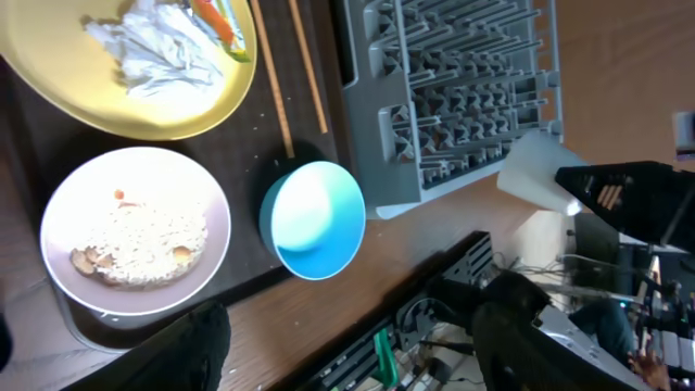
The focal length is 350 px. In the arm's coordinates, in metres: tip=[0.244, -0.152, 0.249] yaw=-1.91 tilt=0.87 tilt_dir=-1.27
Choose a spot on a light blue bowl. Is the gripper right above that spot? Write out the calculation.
Light blue bowl: at (312, 222)
Going straight down, the gripper lands at: (130, 240)
Gap right in the picture ~ 0.181 m
Gap up in the picture ~ 0.008 m
Picture right, in the arm's axes = (cos(yaw), sin(yaw)) = (cos(-1.91), sin(-1.91)) = (-0.333, -0.943)
Picture up, in the arm's axes = (-sin(yaw), cos(yaw)) = (0.943, -0.333)
Move = gap right * picture right + gap up * picture up = 0.181 * (-0.333, -0.943) + 0.008 * (0.943, -0.333) = (-0.053, -0.173) m
Target = tip + move = (0.244, -0.152) + (-0.053, -0.173) = (0.191, -0.325) m
Distance to move = sqrt((-0.053)**2 + (-0.173)**2) = 0.181 m
Lined up (within 0.02 m)? 0.181 >= 0.02, so no
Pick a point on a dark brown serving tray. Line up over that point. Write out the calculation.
Dark brown serving tray: at (54, 142)
Going straight down, the gripper lands at: (130, 240)
Gap right in the picture ~ -0.048 m
Gap up in the picture ~ 0.072 m
Picture right, in the arm's axes = (cos(yaw), sin(yaw)) = (cos(-1.91), sin(-1.91)) = (-0.333, -0.943)
Picture up, in the arm's axes = (-sin(yaw), cos(yaw)) = (0.943, -0.333)
Move = gap right * picture right + gap up * picture up = -0.048 * (-0.333, -0.943) + 0.072 * (0.943, -0.333) = (0.084, 0.021) m
Target = tip + move = (0.244, -0.152) + (0.084, 0.021) = (0.328, -0.131) m
Distance to move = sqrt(0.084**2 + 0.021**2) = 0.087 m
Lined up to begin with (within 0.02 m)? 0.087 >= 0.02, so no
